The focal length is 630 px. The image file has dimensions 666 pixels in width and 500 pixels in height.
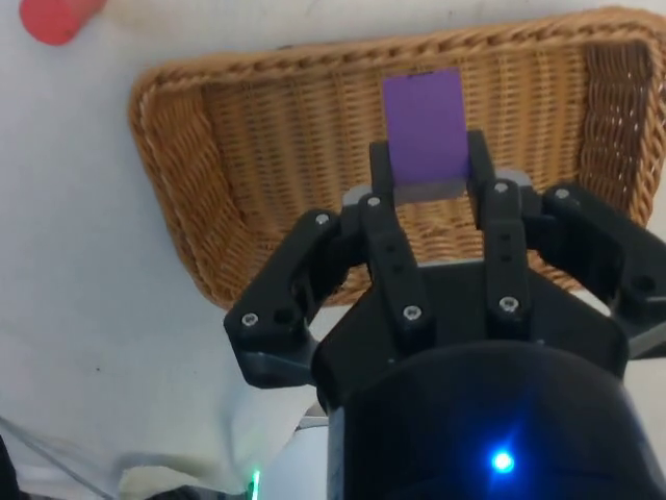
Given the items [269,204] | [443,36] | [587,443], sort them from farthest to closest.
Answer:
1. [269,204]
2. [443,36]
3. [587,443]

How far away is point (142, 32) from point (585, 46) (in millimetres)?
264

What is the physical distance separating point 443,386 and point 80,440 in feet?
2.060

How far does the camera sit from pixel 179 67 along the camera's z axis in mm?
329

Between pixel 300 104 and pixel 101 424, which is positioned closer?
pixel 300 104

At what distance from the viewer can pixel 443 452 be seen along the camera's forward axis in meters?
0.102

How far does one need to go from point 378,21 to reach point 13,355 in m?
0.437

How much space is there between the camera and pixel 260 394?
598mm

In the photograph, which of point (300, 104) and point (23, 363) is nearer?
point (300, 104)

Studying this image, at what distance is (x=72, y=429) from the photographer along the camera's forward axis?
2.108ft

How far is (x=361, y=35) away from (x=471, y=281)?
273 millimetres

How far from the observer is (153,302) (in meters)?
0.530

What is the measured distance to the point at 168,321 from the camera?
0.543 m

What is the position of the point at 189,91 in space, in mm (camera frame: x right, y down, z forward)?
(-87, -102, 384)

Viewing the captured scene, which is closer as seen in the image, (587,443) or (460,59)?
(587,443)

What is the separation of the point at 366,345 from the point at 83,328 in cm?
47.3

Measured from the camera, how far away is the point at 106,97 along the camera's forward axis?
41.2 cm

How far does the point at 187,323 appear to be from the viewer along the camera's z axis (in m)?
0.544

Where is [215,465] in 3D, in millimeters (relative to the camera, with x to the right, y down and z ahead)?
(-124, 213, 665)

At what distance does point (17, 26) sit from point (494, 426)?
0.392m

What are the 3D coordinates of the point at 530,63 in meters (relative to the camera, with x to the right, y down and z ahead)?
(0.118, -0.119, 0.384)

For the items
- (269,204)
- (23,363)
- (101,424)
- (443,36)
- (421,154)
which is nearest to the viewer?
(421,154)

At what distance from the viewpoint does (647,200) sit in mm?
384
